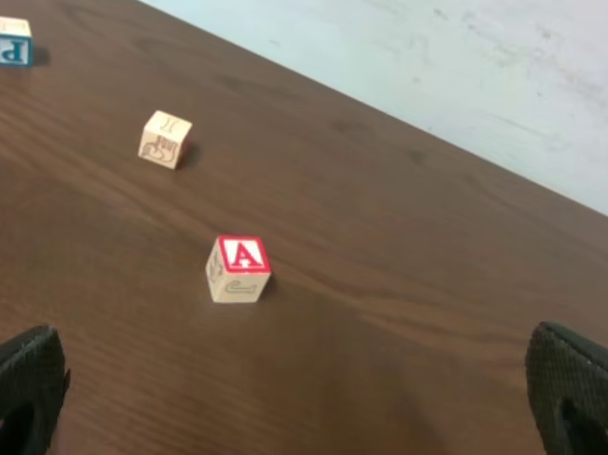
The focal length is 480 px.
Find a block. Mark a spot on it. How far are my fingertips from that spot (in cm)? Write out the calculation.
Where the fingertips would meet: pixel (286, 363), depth ~ 9.5 cm
Block: pixel (238, 261), depth ~ 28.9 cm
Forward = object depth - fingertip depth = 28.9 - 9.5 = 19.4 cm
Right of the fingertips ~ -2.9 cm
Down from the fingertips ~ 0.9 cm
Straight-line distance = sqrt(forward**2 + right**2 + down**2) = sqrt(19.4**2 + (-2.9)**2 + 0.9**2) = 19.6 cm
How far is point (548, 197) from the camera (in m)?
0.595
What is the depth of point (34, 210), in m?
0.300
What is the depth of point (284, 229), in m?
0.372
